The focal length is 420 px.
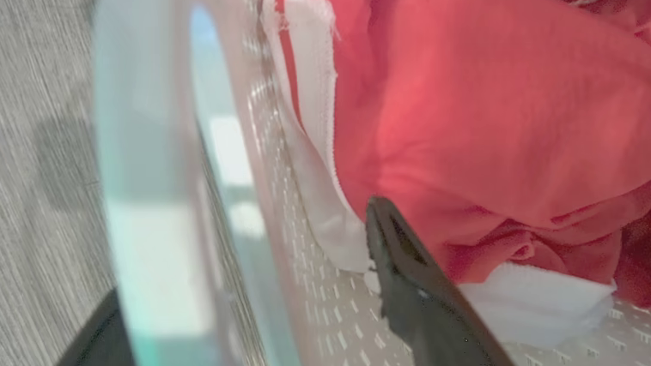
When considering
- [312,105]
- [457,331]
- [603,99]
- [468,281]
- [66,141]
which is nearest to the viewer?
[457,331]

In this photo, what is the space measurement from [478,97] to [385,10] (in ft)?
0.15

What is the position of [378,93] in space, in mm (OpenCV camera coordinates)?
(18, -31, 144)

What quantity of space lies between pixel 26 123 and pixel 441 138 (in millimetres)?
193

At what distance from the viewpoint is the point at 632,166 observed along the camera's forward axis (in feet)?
0.52

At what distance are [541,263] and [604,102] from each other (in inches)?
2.73

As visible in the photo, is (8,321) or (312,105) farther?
(8,321)

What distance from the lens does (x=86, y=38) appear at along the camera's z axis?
189 mm

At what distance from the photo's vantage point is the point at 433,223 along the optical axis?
166 millimetres

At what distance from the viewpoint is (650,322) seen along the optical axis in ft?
0.60

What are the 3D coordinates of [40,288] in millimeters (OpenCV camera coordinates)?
(-152, 57, 216)

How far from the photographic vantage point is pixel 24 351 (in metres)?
0.22

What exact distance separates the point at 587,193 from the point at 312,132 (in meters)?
0.11

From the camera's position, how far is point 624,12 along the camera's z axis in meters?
0.15

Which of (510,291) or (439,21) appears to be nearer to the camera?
(439,21)

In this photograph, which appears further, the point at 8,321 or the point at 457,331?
the point at 8,321

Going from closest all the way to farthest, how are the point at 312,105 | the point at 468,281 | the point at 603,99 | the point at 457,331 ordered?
the point at 457,331, the point at 312,105, the point at 603,99, the point at 468,281

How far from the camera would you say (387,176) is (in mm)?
153

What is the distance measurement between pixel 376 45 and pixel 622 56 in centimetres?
8.4

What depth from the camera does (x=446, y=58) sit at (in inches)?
5.87

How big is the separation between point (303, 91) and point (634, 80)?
0.12 m

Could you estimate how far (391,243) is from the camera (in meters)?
0.09

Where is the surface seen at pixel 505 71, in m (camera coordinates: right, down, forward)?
(0.064, -0.040, 0.151)
